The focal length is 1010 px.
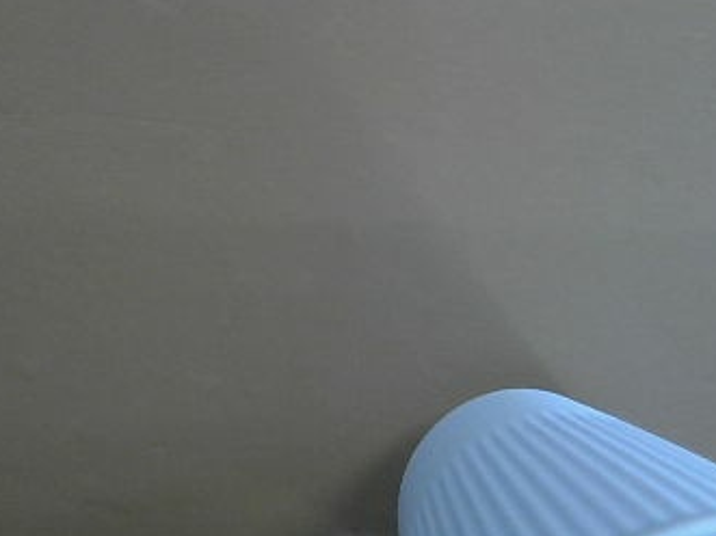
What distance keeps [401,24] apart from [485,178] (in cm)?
4.2

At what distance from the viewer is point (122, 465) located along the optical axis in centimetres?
25.0

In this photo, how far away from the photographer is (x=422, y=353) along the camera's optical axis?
24.8 cm

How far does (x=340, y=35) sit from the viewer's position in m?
0.233

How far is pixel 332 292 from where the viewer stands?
244 millimetres

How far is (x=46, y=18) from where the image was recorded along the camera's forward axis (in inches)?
9.04

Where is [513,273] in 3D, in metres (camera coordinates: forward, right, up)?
(0.245, 0.038, -0.001)

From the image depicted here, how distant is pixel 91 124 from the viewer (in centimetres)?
23.4

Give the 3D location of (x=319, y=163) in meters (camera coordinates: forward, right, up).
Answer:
(0.238, -0.009, 0.025)

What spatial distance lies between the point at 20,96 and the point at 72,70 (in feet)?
0.044

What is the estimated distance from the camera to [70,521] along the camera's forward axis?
0.252 meters

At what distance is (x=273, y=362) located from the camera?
0.808 ft

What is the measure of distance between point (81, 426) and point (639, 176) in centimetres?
14.8

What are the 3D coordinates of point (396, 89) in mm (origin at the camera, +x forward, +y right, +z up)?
(236, 9, 42)

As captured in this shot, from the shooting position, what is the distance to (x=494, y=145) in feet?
0.784

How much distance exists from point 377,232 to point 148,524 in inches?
3.61

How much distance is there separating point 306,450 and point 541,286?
7.0cm

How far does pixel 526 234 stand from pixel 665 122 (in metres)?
0.043
